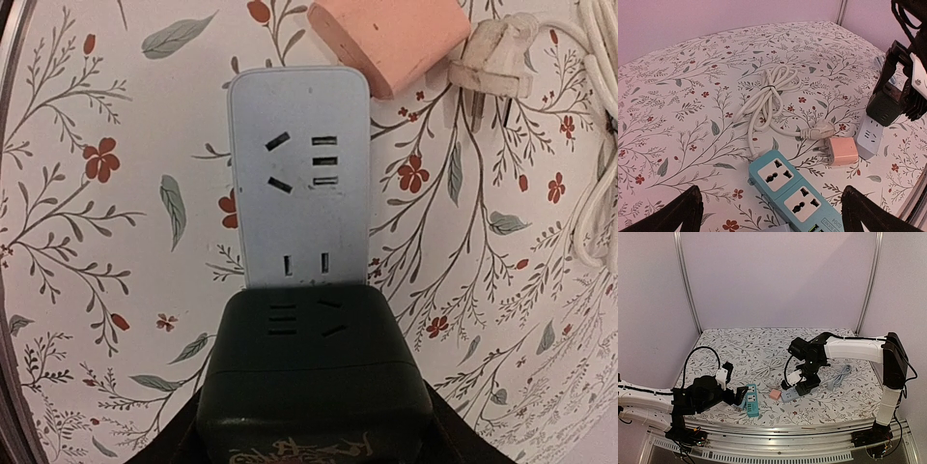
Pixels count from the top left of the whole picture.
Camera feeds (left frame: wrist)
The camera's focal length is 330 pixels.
[INFO] breadth of the pale blue-grey power strip at (297,175): 1.7 inches
[INFO] the pale blue-grey power strip at (297,175) distance to camera: 4.0 inches
